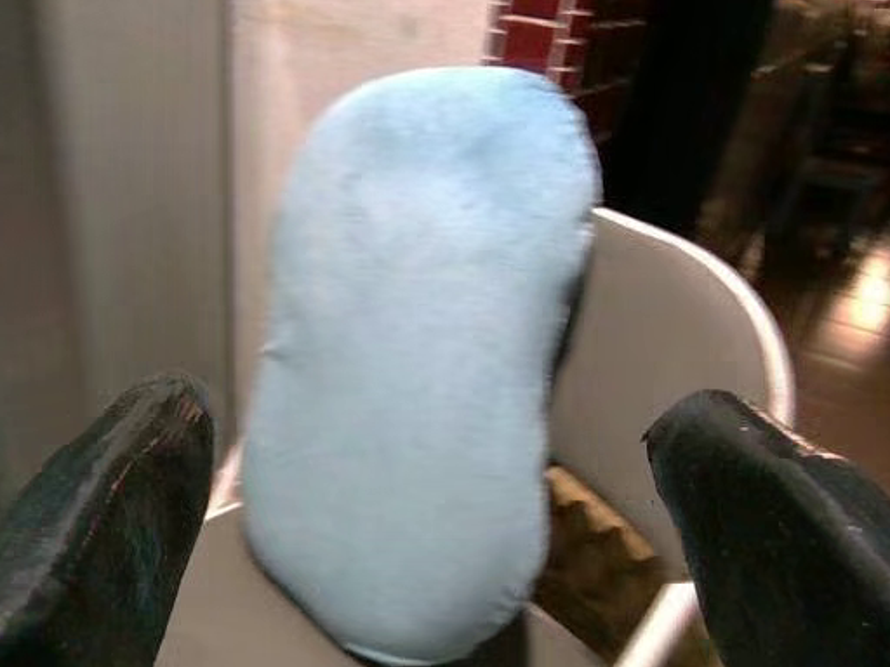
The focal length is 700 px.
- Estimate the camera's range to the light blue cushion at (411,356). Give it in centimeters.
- Its depth is about 47.7cm.
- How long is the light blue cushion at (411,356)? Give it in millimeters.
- I make the light blue cushion at (411,356) about 433mm.
